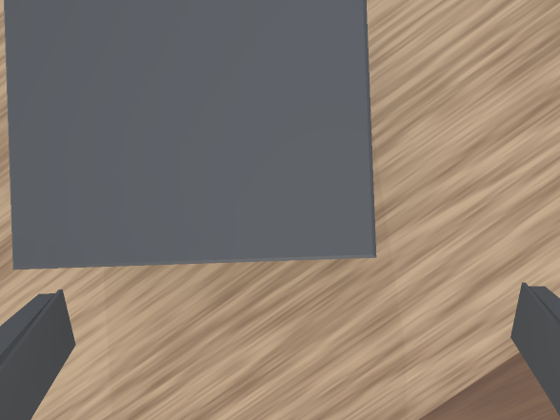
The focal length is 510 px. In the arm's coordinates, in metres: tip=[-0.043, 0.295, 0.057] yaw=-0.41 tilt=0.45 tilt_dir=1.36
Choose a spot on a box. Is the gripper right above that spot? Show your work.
Box: at (188, 129)
Spot straight below the gripper: (312, 282)
Error right in the image ≈ -0.025 m
Error up in the image ≈ 0.040 m
Image right, in the arm's axes = (cos(yaw), sin(yaw)) = (cos(-0.41), sin(-0.41)) = (0.917, -0.399)
Image up, in the arm's axes = (-sin(yaw), cos(yaw)) = (0.399, 0.917)
Move = error right * image right + error up * image up = -0.025 * (0.917, -0.399) + 0.040 * (0.399, 0.917) = (-0.007, 0.047) m
Target = tip + move = (-0.043, 0.295) + (-0.007, 0.047) = (-0.050, 0.342) m
Length of the move = sqrt((-0.007)^2 + 0.047^2) = 0.048 m
Lined up (within 0.02 m)? 0.048 >= 0.02, so no
